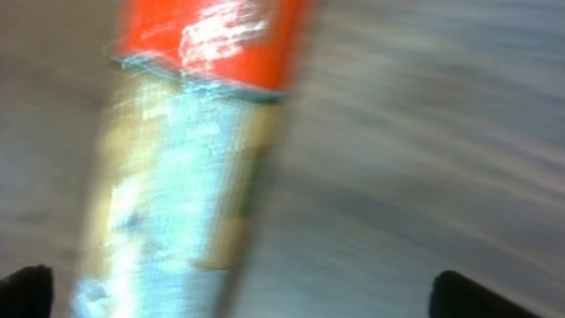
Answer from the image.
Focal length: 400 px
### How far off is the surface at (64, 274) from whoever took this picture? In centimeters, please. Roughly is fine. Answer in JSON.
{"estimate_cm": 25}

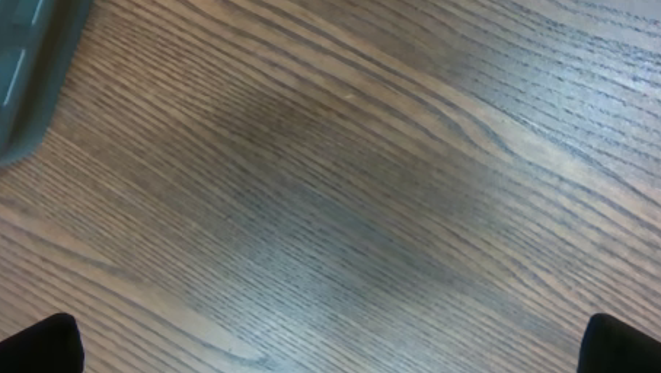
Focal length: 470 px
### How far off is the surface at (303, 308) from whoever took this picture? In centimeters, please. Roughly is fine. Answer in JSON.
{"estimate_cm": 24}

